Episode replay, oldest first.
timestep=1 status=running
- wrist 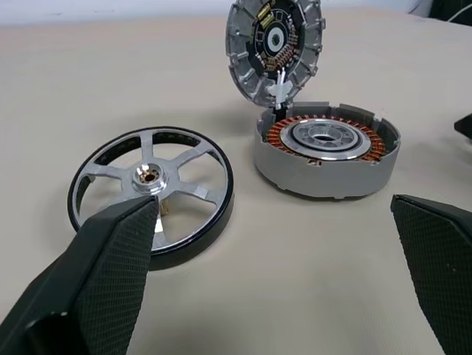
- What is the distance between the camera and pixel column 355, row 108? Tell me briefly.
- The camera is 253 mm from pixel column 355, row 108.
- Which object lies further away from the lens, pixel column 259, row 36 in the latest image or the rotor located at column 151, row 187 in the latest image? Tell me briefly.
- Pixel column 259, row 36 in the latest image, by depth.
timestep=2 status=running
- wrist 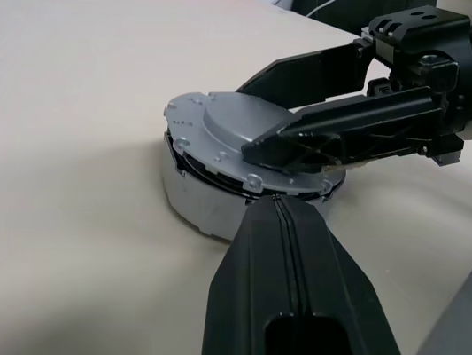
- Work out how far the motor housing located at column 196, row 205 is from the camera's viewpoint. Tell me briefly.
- It's about 158 mm away.
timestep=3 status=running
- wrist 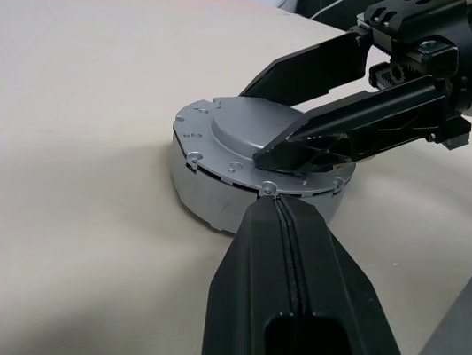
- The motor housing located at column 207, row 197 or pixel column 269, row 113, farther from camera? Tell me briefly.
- Probably pixel column 269, row 113.
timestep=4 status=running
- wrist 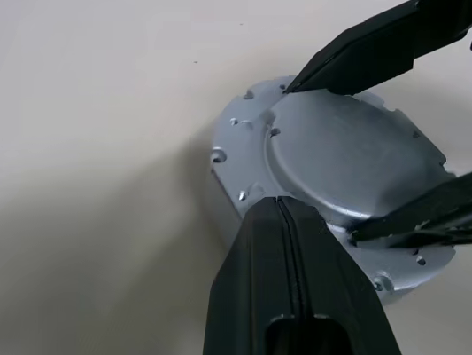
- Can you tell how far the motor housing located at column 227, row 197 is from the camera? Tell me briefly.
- 110 mm or so.
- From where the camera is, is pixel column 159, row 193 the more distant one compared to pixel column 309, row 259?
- Yes
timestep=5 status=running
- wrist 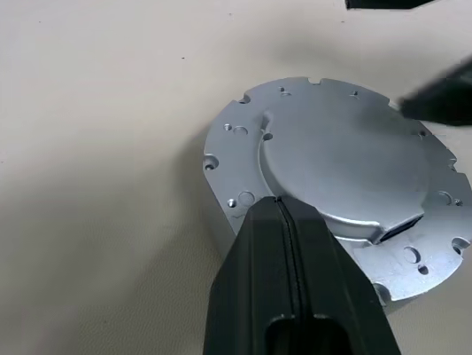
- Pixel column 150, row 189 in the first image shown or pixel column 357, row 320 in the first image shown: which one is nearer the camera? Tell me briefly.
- Pixel column 357, row 320 in the first image shown sits closer.
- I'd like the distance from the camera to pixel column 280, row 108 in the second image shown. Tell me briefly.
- 190 mm, roughly.
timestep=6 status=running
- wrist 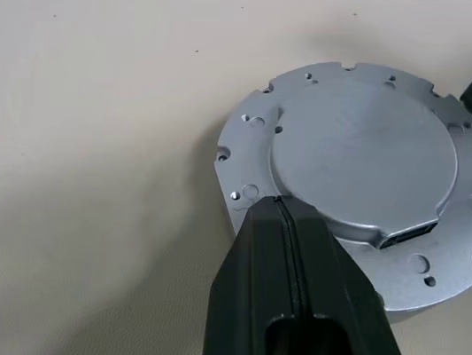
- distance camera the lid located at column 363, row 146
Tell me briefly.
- 110 mm.
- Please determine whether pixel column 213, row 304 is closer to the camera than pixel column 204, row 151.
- Yes
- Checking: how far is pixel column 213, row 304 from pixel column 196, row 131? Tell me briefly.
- approx 119 mm
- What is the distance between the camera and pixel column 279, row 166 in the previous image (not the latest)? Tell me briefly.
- Close to 113 mm.
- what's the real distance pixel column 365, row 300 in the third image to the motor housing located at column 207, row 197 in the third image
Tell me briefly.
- The distance is about 102 mm.
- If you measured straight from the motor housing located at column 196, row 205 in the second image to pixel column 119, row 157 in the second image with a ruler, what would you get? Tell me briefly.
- Roughly 72 mm.
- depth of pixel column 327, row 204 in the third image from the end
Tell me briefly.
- 106 mm from the camera.
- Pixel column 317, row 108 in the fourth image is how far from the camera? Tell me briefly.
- Pixel column 317, row 108 in the fourth image sits about 134 mm away.
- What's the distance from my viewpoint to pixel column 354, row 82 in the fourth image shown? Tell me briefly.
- 138 mm from the camera.
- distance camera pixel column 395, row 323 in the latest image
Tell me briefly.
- 124 mm.
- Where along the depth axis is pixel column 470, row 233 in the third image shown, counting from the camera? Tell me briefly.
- 211 mm from the camera.
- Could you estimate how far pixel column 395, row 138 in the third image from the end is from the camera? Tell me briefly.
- I'd say 130 mm.
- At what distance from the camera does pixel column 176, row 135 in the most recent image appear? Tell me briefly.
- Estimated at 167 mm.
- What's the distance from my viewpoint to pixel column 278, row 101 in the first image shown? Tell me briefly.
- 253 mm.
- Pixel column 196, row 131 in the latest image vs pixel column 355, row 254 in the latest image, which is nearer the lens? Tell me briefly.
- Should be pixel column 355, row 254 in the latest image.
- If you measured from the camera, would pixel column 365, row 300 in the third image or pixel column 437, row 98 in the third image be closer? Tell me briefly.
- Pixel column 365, row 300 in the third image is closest.
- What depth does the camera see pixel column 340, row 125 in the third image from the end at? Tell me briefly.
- Approximately 130 mm.
